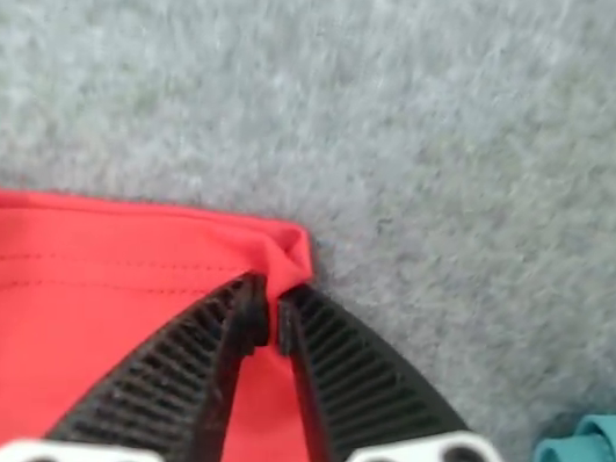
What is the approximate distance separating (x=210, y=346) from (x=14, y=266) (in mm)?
53

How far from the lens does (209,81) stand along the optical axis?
11.5 centimetres

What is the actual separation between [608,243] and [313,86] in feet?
0.254

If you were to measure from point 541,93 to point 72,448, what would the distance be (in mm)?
112

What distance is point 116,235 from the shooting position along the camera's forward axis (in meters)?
0.120

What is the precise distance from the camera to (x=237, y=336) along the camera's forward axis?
0.113m

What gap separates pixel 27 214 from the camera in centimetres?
11.9

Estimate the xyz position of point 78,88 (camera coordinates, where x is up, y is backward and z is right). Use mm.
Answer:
(31, -115, -51)

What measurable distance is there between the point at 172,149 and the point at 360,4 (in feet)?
0.170

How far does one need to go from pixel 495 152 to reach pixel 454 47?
25 mm

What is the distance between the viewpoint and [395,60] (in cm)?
11.4

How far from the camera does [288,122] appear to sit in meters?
0.117

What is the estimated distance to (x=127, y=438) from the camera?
0.082 meters

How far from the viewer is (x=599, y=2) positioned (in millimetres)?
111

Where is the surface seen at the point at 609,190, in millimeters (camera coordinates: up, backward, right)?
(9, -121, 69)

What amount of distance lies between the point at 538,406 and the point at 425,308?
40mm

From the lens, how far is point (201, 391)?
9.3cm

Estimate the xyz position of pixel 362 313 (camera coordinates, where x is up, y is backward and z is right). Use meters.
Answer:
(-0.020, -0.128, 0.013)
